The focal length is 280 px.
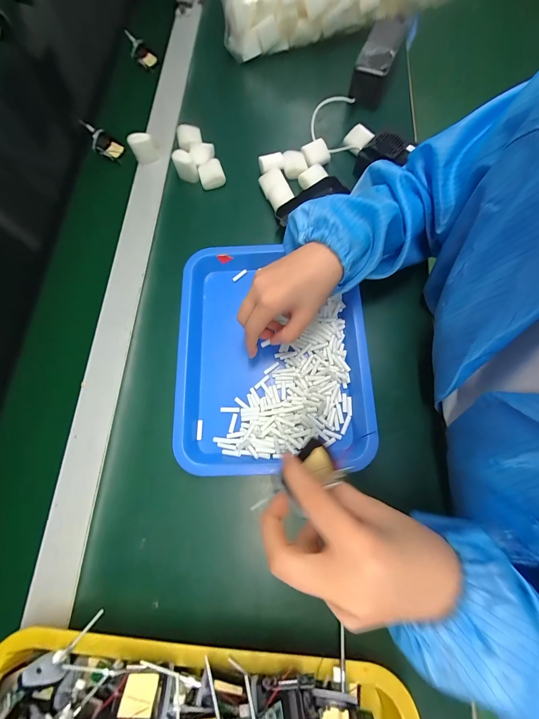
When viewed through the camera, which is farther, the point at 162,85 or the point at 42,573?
the point at 162,85

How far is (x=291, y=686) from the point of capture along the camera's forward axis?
0.22 meters

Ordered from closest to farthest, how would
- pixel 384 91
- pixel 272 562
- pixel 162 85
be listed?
pixel 272 562
pixel 384 91
pixel 162 85

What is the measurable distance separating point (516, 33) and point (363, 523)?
2.584 ft

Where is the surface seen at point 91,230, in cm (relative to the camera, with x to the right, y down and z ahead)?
(-38.9, -28.0, 60.4)

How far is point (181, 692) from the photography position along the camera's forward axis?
0.23 meters

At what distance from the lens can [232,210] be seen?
465mm

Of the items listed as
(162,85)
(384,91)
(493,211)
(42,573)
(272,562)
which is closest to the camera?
(272,562)

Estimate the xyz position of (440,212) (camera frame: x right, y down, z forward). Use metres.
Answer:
(0.186, -0.160, 0.301)

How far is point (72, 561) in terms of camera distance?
0.968 feet

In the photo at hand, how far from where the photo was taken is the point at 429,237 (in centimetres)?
33.1

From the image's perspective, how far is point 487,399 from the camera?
0.702 feet

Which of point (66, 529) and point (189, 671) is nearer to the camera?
point (189, 671)

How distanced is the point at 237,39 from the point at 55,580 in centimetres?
83.0

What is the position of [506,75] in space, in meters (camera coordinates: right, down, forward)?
(0.412, -0.494, 0.482)

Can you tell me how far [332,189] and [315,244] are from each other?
0.686 ft

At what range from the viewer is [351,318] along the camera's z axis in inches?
13.81

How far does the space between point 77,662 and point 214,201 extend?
1.897 ft

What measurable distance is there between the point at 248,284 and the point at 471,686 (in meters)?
0.40

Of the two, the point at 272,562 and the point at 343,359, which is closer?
the point at 272,562

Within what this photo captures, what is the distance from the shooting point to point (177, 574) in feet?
0.98

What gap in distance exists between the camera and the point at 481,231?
9.39 inches

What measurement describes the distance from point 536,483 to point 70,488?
1.431 ft
